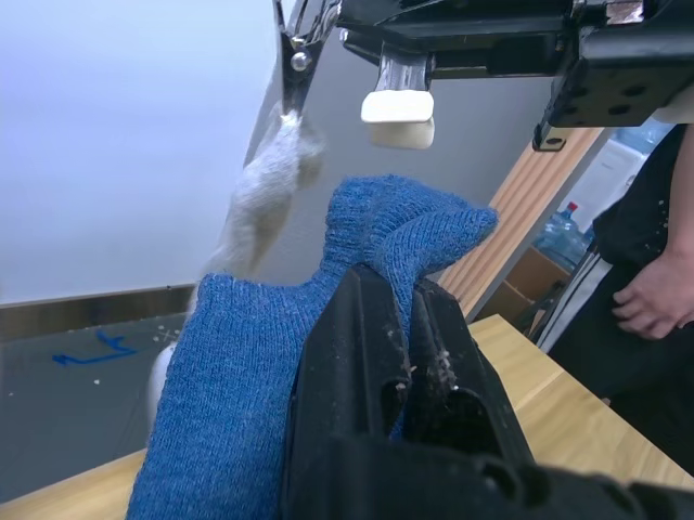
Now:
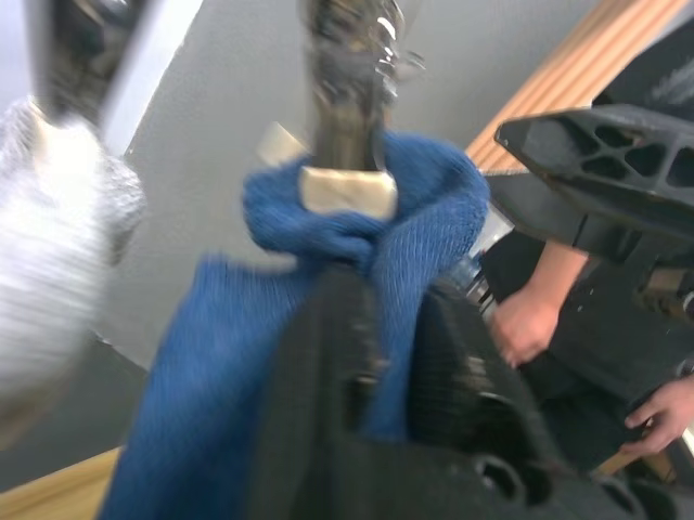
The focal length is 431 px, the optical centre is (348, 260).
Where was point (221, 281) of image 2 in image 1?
moved
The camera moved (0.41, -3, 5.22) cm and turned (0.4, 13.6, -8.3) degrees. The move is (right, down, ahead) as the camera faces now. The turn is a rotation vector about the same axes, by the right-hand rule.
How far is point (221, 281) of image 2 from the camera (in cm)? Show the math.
Match in image 1: it moved, so can't triangulate
Estimated depth ≈ 10.1 cm
